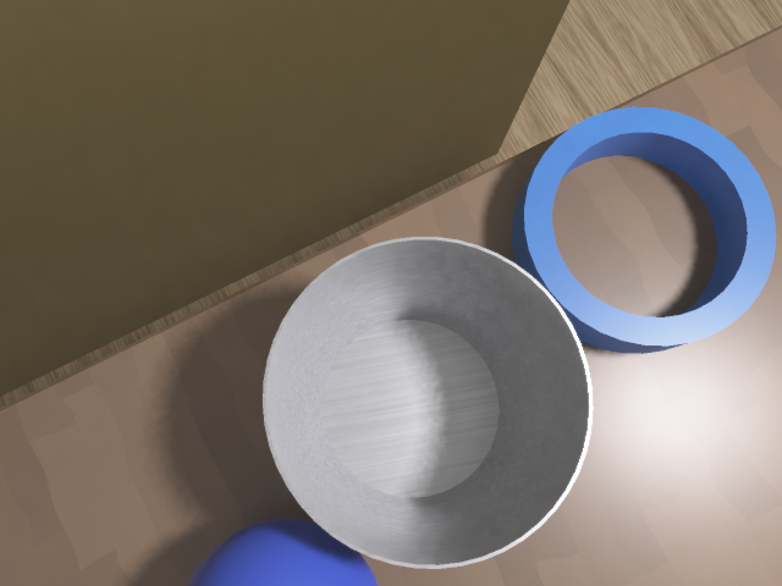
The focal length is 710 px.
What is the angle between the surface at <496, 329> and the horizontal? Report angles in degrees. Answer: 72
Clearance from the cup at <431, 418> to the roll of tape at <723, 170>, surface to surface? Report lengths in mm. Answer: 23
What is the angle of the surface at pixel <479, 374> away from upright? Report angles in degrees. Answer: 90
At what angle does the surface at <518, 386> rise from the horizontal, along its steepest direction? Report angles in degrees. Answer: 70
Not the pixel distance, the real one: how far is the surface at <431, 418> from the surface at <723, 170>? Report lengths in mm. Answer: 153
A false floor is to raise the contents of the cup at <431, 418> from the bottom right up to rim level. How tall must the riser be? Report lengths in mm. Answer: 71
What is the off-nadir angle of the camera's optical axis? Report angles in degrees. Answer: 12
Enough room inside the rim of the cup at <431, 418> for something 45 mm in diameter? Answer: yes
